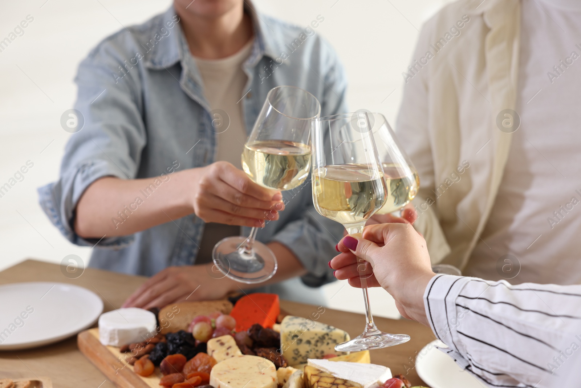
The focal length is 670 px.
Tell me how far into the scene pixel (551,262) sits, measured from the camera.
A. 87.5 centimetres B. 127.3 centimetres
A
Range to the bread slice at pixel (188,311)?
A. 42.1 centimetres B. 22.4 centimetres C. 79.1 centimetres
C
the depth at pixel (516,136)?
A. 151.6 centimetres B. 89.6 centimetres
B
